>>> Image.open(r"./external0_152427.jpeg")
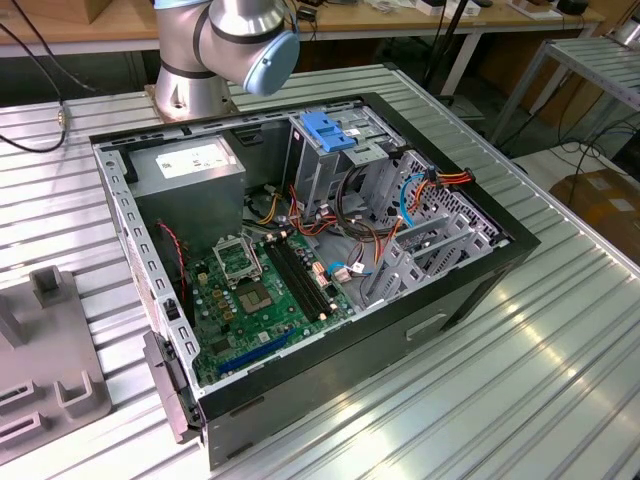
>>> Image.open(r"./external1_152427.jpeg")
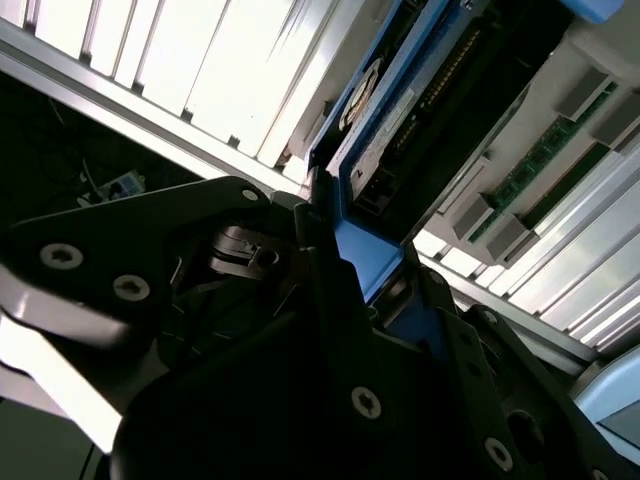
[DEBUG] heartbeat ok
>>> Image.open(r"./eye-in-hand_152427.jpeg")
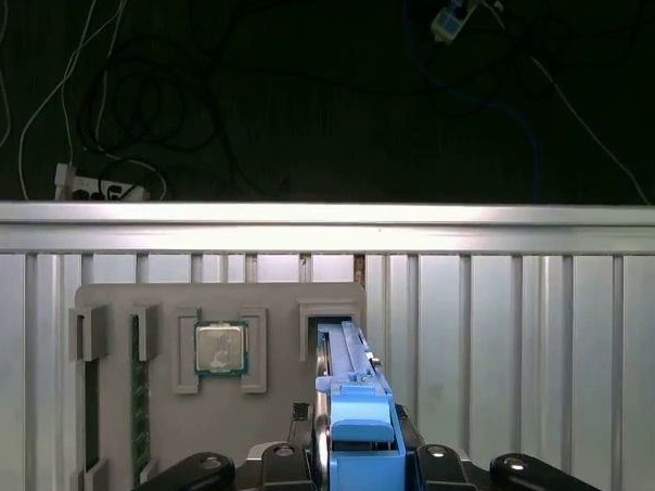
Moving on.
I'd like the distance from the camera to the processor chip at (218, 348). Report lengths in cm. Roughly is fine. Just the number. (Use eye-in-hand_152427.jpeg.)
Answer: 29
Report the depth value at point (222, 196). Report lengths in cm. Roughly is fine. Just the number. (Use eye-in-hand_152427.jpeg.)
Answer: 113
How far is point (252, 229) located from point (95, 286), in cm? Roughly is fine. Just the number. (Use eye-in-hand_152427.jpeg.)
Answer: 12
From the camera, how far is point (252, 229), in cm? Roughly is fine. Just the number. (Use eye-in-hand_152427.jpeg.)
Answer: 32
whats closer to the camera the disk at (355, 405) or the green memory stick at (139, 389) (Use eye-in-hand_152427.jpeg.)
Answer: disk
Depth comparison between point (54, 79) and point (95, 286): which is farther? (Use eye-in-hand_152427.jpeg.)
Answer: point (54, 79)
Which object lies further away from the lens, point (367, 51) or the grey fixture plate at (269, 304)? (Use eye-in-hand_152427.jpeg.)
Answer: point (367, 51)
